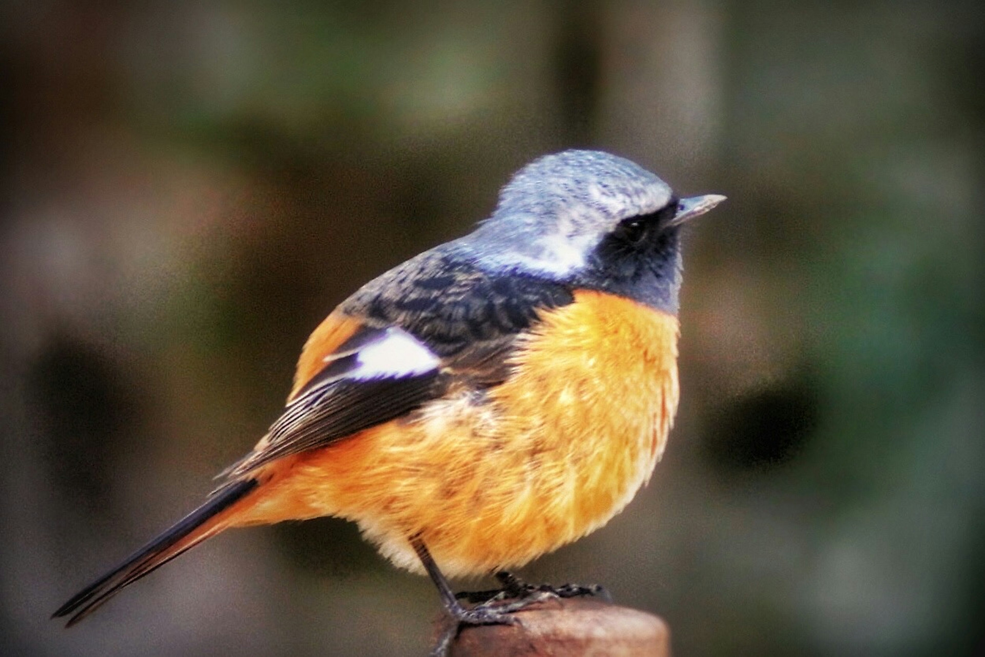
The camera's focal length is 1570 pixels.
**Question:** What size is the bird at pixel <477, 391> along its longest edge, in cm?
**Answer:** 13.5 centimetres

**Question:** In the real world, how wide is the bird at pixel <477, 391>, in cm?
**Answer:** 5.7 centimetres

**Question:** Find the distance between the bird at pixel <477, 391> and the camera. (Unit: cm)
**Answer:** 26.8 centimetres

